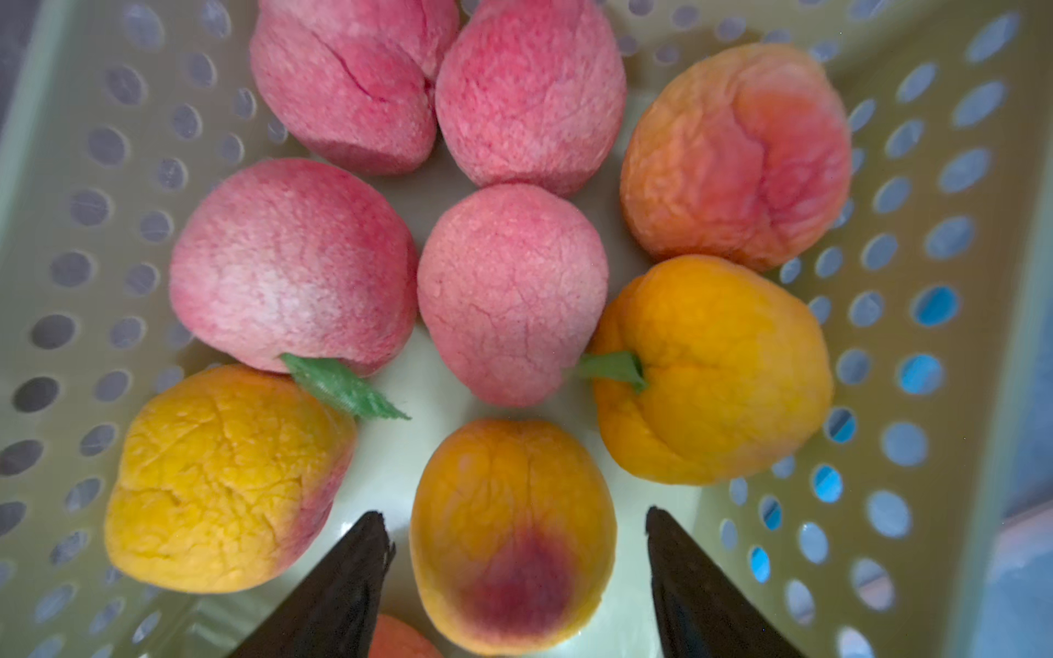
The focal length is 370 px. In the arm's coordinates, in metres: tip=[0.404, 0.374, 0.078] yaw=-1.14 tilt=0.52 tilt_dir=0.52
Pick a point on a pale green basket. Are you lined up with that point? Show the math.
Pale green basket: pixel (911, 285)
Where the gripper would land: (517, 532)
Error right in the image ≈ 0.092 m
Error up in the image ≈ 0.059 m
Image right, in the arm's axes = (cos(yaw), sin(yaw)) = (cos(-1.14), sin(-1.14)) = (0.418, -0.909)
Image up, in the arm's axes = (-sin(yaw), cos(yaw)) = (0.909, 0.418)
Move = error right · image right + error up · image up = 0.092 · (0.418, -0.909) + 0.059 · (0.909, 0.418) = (0.092, -0.059) m
Goal = tip + move = (0.404, 0.374) + (0.092, -0.059) = (0.496, 0.315) m
Length of the move = √(0.092² + (-0.059)²) = 0.109 m
Lined up (within 0.02 m)? 0.109 ≥ 0.02, so no
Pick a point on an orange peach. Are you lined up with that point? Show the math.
Orange peach: pixel (506, 474)
Where the gripper would land: (517, 532)
Error right in the image ≈ -0.004 m
Error up in the image ≈ 0.012 m
Image right, in the arm's axes = (cos(yaw), sin(yaw)) = (cos(-1.14), sin(-1.14)) = (0.418, -0.909)
Image up, in the arm's axes = (-sin(yaw), cos(yaw)) = (0.909, 0.418)
Move = error right · image right + error up · image up = -0.004 · (0.418, -0.909) + 0.012 · (0.909, 0.418) = (0.009, 0.009) m
Goal = tip + move = (0.404, 0.374) + (0.009, 0.009) = (0.413, 0.383) m
Length of the move = √(0.009² + 0.009²) = 0.013 m
Lined up (within 0.02 m)? 0.013 < 0.02, so yes
